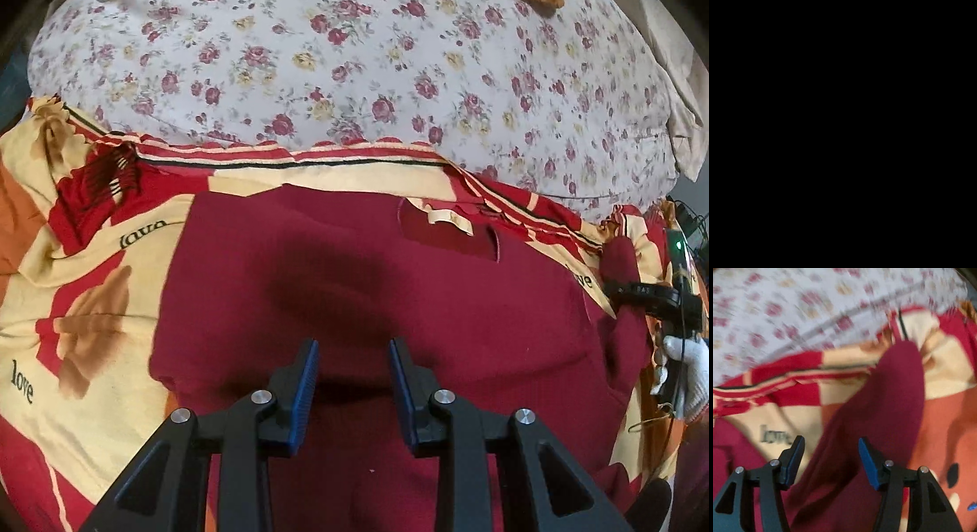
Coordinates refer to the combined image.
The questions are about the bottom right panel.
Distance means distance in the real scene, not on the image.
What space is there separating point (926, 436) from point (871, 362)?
13.6cm

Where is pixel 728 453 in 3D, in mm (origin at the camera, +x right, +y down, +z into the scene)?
(-164, 75, 106)

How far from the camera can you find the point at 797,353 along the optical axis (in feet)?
0.59

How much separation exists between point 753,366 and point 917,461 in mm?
286

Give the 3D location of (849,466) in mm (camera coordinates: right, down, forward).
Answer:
(5, 67, 114)

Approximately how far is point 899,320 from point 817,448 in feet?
0.70

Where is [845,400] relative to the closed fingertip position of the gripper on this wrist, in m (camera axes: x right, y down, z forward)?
(0.014, -0.044, 0.042)

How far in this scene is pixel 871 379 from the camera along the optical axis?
0.525ft

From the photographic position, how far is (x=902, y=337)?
15.6 cm

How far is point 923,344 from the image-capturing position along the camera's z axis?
0.14m

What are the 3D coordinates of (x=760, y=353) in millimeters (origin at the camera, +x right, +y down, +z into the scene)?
(-140, -83, 166)

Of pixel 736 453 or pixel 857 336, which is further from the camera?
pixel 857 336

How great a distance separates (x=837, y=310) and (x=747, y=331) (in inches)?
6.07

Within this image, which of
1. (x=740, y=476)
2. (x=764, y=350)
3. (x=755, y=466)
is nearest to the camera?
(x=740, y=476)

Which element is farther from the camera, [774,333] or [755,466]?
[774,333]

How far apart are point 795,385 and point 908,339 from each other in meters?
0.19

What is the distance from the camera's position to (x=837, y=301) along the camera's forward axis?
0.496ft

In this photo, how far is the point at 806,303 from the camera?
5.70 inches

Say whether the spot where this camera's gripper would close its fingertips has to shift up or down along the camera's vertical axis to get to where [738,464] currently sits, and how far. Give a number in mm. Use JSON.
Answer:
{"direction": "down", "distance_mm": 38}

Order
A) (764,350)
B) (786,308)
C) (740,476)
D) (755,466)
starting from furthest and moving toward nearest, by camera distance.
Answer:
(764,350)
(786,308)
(755,466)
(740,476)

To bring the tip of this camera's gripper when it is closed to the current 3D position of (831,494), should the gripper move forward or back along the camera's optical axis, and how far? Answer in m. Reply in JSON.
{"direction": "back", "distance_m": 0.030}

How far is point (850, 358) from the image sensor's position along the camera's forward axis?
0.19 meters

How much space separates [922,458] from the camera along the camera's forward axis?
11.3 cm

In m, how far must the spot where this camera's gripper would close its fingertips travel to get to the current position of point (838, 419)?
0.03

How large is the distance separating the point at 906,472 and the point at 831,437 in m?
0.09

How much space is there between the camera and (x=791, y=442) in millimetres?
131

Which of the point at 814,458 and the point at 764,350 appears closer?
the point at 814,458
